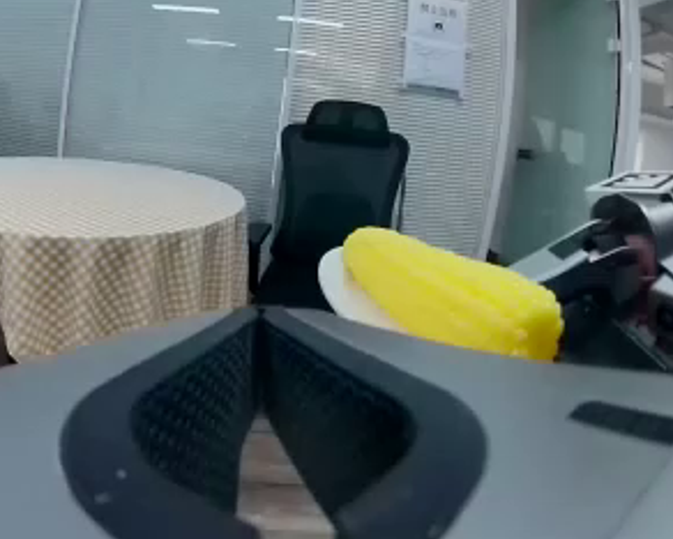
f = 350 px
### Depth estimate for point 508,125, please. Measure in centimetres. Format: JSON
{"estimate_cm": 162.3}

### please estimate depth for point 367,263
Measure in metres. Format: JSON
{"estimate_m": 0.228}

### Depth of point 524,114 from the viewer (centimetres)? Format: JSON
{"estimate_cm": 166.2}

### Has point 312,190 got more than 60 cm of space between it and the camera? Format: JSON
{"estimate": true}

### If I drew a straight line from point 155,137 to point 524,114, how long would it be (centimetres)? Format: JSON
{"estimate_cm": 186.4}

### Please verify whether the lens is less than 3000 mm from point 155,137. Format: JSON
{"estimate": true}

